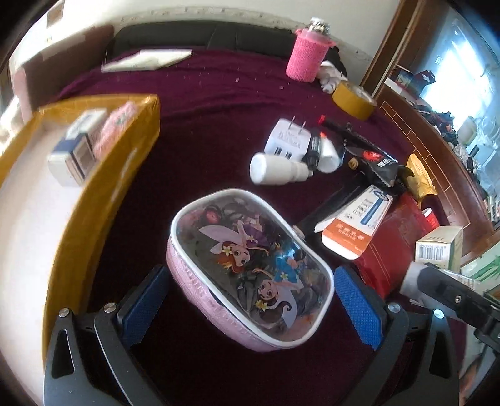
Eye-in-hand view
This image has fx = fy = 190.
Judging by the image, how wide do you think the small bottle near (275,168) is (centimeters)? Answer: 2.5cm
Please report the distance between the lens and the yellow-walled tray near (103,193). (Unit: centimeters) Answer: 9.9cm
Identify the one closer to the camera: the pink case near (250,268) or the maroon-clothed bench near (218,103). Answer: the pink case
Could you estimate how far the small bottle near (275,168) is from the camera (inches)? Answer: 6.1in
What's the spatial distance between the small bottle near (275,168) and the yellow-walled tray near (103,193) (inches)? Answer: 5.2in
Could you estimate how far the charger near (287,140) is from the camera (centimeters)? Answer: 17.6cm
